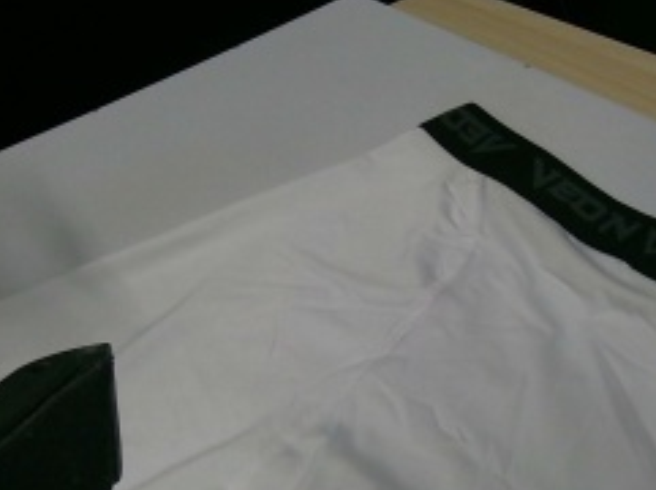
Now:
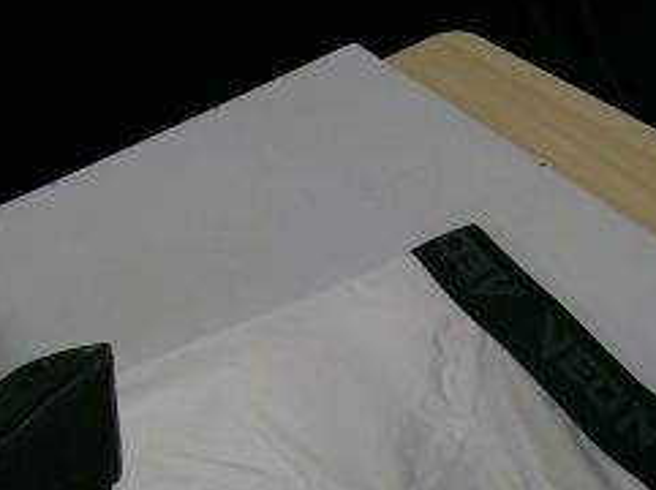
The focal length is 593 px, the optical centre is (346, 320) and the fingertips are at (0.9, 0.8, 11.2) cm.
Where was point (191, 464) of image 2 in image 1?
[242, 286]
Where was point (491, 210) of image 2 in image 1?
[484, 98]
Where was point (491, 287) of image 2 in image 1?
[488, 146]
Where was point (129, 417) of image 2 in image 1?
[184, 264]
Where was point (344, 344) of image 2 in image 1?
[365, 196]
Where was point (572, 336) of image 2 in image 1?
[558, 172]
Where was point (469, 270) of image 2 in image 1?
[469, 136]
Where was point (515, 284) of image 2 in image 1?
[508, 141]
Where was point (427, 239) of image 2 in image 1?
[432, 116]
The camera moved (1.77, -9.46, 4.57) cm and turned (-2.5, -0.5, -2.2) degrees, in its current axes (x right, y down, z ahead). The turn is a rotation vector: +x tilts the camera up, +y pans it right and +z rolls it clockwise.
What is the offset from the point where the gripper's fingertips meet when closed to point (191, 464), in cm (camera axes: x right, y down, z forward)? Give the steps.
In image 1: (242, 286)
Lens distortion: small
Without the rotation = (242, 286) rotated by (2.5, 0.5, 2.2) degrees = (249, 256)
Shift in y = 256 - 464 = -208 px
Pixels from centre = 256 - 320 = -64 px
Depth = (focal length · move down - pixels from centre · move ahead) / shift = (593 · (-9.46) - (-64) · 4.57) / (-208) = (-5609.78 - (-292.48)) / (-208) = -5317.3 / (-208) = 25.6 cm
Right of the camera = (x - centre x) · depth / focal length = (191 - 346) · 25.6 / 593 = -6.7 cm
Down from the camera = (y - centre y) · depth / focal length = (464 - 320) · 25.6 / 593 = 6.2 cm
Offset = (right, down, depth) - fingertips = (-6.7, 6.2, 25.6) - (0.9, 0.8, 11.2) = (-7.6, 5.4, 14.4) cm
Is that point where the fingertips would close? no
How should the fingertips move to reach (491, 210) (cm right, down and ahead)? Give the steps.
In image 1: (484, 98)
Lens distortion: small
Without the rotation = (484, 98) rotated by (2.5, 0.5, 2.2) degrees = (501, 73)
Shift in y = 73 - 210 = -137 px
Pixels from centre = 73 - 320 = -247 px
Depth = (focal length · move down - pixels from centre · move ahead) / shift = (593 · (-9.46) - (-247) · 4.57) / (-137) = (-5609.78 - (-1128.79)) / (-137) = -4480.99 / (-137) = 32.7 cm
Right of the camera = (x - centre x) · depth / focal length = (491 - 346) · 32.7 / 593 = 8.0 cm
Down from the camera = (y - centre y) · depth / focal length = (210 - 320) · 32.7 / 593 = -6.1 cm
Offset = (right, down, depth) - fingertips = (8.0, -6.1, 32.7) - (0.9, 0.8, 11.2) = (7.1, -6.9, 21.5) cm
Is that point where the fingertips would close? no
